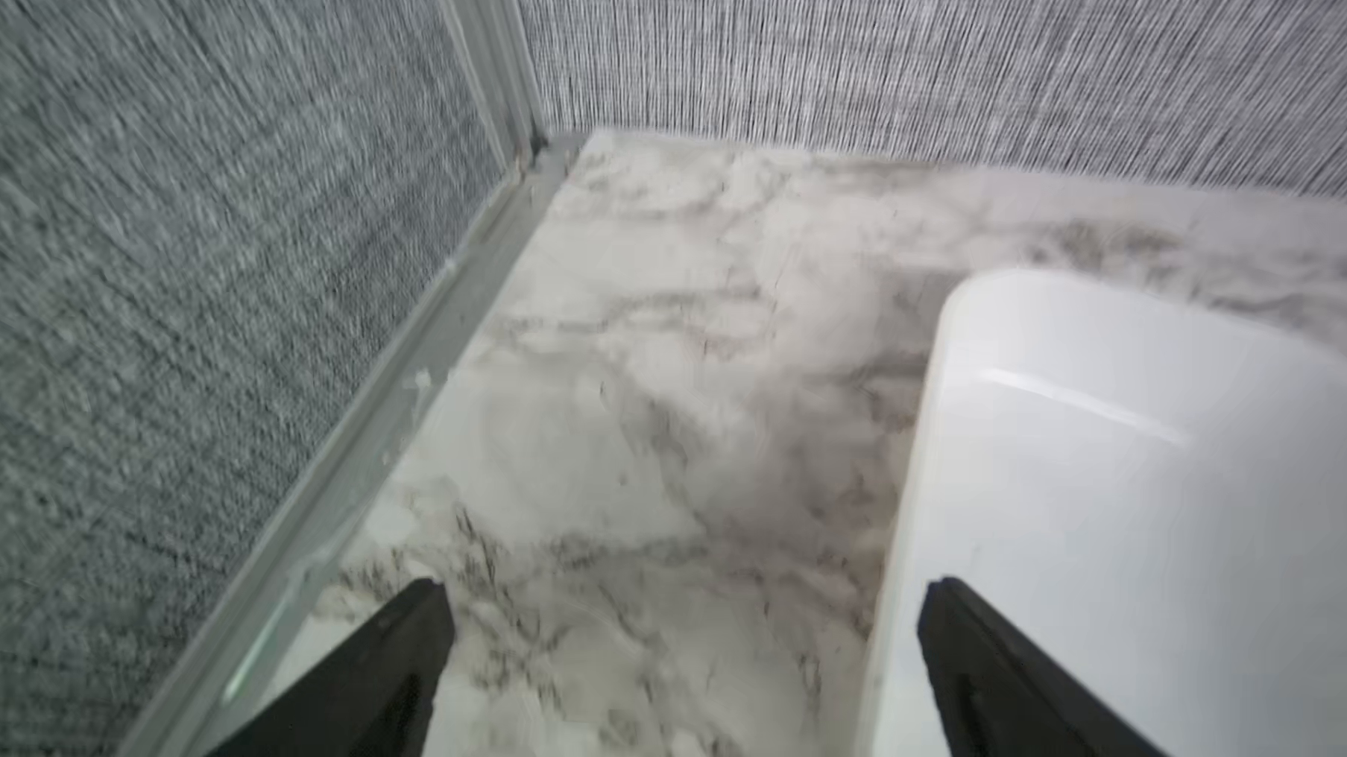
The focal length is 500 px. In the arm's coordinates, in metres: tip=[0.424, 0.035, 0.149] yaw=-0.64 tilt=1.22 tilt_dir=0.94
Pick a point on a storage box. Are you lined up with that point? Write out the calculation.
Storage box: pixel (1143, 521)
Spot straight below the gripper: (680, 706)
Error right in the image ≈ 0.207 m
Error up in the image ≈ 0.062 m
Image right, in the arm's axes = (cos(yaw), sin(yaw)) = (cos(-0.64), sin(-0.64)) = (0.802, -0.597)
Image up, in the arm's axes = (-sin(yaw), cos(yaw)) = (0.597, 0.802)
Move = error right · image right + error up · image up = 0.207 · (0.802, -0.597) + 0.062 · (0.597, 0.802) = (0.203, -0.074) m
New position = tip + move = (0.424, 0.035) + (0.203, -0.074) = (0.627, -0.039) m
Length of the move = √(0.203² + (-0.074)²) = 0.216 m
Lined up (within 0.02 m)? 0.216 ≥ 0.02, so no
